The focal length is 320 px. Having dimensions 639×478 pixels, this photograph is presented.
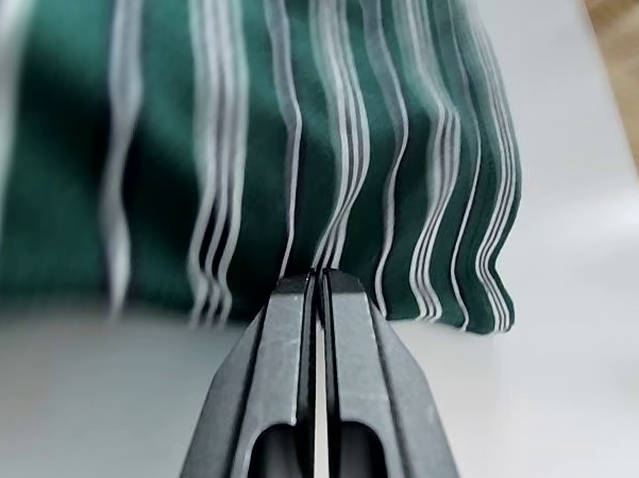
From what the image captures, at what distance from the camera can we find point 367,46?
0.393 ft

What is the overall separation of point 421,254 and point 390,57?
0.074m

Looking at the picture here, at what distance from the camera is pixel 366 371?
6.0 cm

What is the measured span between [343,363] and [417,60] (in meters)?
0.124

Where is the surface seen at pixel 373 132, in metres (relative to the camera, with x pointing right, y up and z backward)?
(0.018, 0.036, -0.110)

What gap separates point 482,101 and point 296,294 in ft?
0.426

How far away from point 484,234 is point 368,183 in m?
0.060

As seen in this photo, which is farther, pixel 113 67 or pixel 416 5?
pixel 416 5

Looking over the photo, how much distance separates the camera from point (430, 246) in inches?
4.82

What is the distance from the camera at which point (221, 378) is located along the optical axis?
0.060 meters

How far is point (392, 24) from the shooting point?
130 millimetres

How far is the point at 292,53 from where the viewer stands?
0.101m

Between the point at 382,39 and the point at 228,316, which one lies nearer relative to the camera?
the point at 228,316

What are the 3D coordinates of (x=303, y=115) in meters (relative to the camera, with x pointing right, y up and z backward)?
(-0.005, 0.036, -0.097)

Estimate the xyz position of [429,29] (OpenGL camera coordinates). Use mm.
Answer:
(46, 89, -141)

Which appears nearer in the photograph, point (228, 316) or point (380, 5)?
point (228, 316)

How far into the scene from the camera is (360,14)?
123 millimetres

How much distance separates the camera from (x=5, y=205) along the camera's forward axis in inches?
2.94

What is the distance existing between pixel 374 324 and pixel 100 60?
0.091m

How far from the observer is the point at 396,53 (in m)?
0.126

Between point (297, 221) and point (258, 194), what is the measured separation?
14 mm
